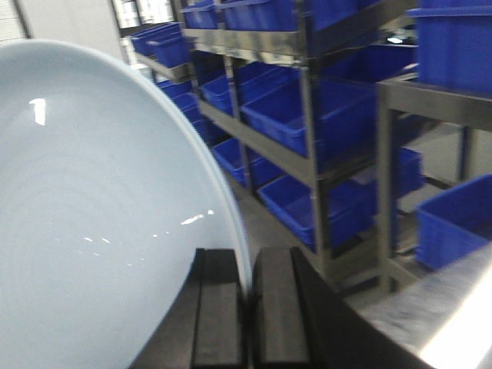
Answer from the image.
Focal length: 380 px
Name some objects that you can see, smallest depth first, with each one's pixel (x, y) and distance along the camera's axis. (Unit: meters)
1. blue plastic bin: [455, 51], 0.788 m
2. metal shelving rack: [397, 96], 0.880 m
3. blue plastic bin: [456, 222], 1.102 m
4. metal shelving rack: [298, 49], 1.141 m
5. blue plastic bin: [347, 120], 1.288 m
6. blue plastic bin: [350, 203], 1.453 m
7. blue plastic bin: [373, 64], 1.761 m
8. blue plastic bin: [255, 80], 1.870 m

